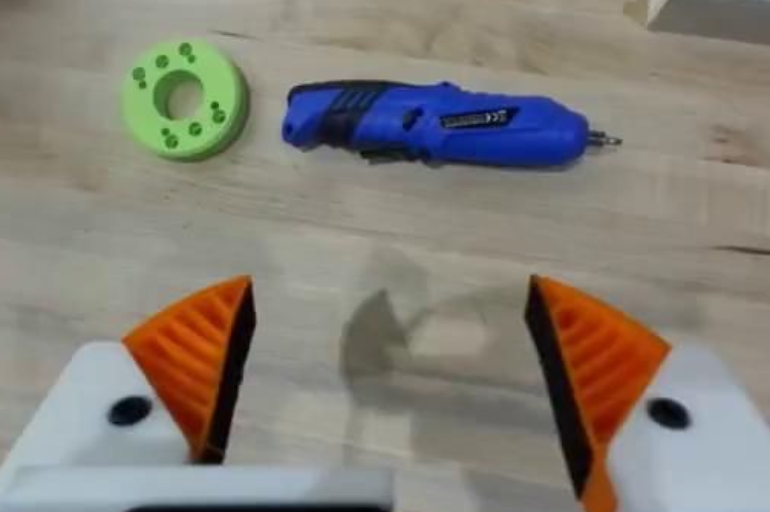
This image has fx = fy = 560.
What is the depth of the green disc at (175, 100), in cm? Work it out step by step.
Real size ≈ 9.0 cm
Edge pixels: (123, 100), (247, 100)
Size in the image = 247 - 123 = 124 px
Depth = focal length × real size / size in the image = 560 × 9.0 / 124 = 40.6 cm
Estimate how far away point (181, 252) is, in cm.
41.3
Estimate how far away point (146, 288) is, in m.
0.413
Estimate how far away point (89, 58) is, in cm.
43.3
